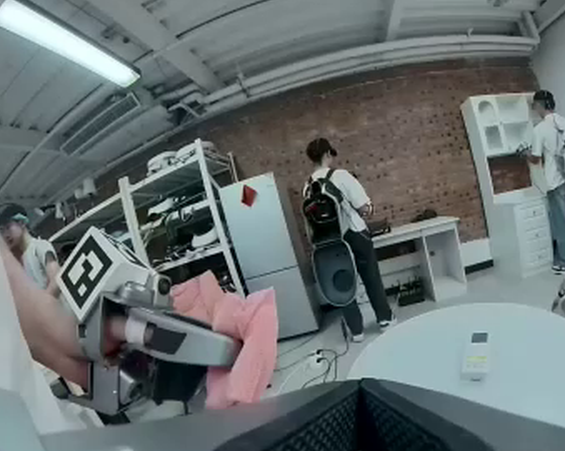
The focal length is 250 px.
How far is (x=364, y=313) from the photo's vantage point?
6.967 feet

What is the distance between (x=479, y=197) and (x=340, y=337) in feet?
6.982

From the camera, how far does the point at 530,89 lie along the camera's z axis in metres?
1.965

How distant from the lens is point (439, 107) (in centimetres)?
229.9

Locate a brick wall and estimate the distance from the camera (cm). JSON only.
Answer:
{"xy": [400, 112], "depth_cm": 240.2}

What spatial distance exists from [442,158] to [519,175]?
988 millimetres

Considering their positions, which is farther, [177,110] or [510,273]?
[177,110]

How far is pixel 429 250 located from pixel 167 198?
254.0 cm

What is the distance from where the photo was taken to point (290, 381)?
158.6cm

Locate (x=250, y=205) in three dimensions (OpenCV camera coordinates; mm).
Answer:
(-262, -164, 2162)

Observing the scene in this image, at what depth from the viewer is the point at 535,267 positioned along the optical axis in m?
1.553

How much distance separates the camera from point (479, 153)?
2090mm

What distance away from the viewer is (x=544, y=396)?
17.6 centimetres

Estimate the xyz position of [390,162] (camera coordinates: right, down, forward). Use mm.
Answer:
(1091, -690, 2451)

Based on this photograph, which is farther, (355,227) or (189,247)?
(189,247)

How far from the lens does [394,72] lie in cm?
239.5

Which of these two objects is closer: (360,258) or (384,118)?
(360,258)

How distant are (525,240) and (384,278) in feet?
4.856
